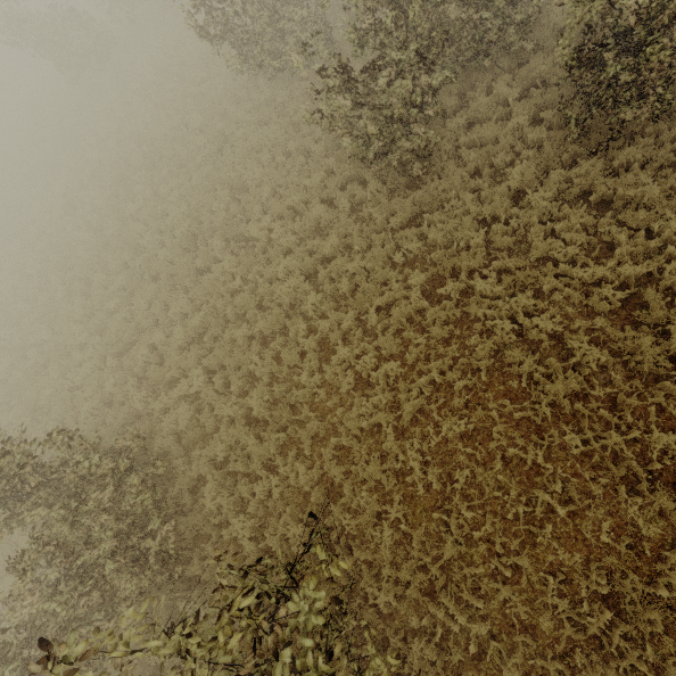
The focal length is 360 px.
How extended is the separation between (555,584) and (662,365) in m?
4.15

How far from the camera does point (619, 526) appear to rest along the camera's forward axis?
19.3 feet

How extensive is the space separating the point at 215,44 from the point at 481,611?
1628cm

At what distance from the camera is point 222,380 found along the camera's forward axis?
33.4ft

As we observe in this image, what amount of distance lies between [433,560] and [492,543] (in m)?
1.13

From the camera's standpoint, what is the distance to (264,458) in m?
8.79

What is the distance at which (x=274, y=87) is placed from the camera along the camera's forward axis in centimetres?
1368

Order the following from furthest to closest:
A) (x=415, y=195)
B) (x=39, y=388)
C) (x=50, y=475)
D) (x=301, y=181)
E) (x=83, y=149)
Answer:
(x=83, y=149) → (x=39, y=388) → (x=301, y=181) → (x=415, y=195) → (x=50, y=475)

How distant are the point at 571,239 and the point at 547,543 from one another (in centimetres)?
594

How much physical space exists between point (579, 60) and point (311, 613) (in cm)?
921

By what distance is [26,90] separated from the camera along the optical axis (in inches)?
1171

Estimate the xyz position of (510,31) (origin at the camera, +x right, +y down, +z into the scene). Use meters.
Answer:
(4.17, -7.42, 8.53)

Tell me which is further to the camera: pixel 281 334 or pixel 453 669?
pixel 281 334

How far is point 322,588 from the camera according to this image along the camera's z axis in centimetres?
697

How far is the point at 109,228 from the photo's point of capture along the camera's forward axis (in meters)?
16.1

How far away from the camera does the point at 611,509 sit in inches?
236

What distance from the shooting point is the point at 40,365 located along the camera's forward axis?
14009 millimetres

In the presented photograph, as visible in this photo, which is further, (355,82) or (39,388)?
(39,388)

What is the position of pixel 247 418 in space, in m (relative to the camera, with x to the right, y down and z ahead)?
(-2.38, 2.10, 9.69)

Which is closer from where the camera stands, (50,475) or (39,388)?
(50,475)

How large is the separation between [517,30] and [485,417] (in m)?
9.86

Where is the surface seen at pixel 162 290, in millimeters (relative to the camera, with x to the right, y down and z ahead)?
(-5817, -1582, 12139)

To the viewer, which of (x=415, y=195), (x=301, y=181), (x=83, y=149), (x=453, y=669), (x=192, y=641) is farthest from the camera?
(x=83, y=149)
